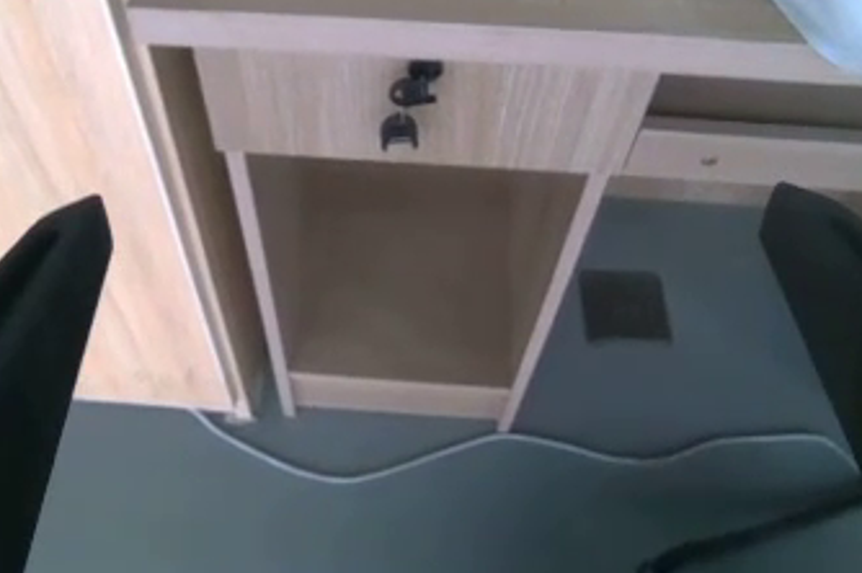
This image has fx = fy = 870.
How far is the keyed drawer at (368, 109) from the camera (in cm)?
57.4
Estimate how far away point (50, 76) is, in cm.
57.0
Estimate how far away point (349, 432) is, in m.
1.121
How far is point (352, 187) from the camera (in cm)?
117.9
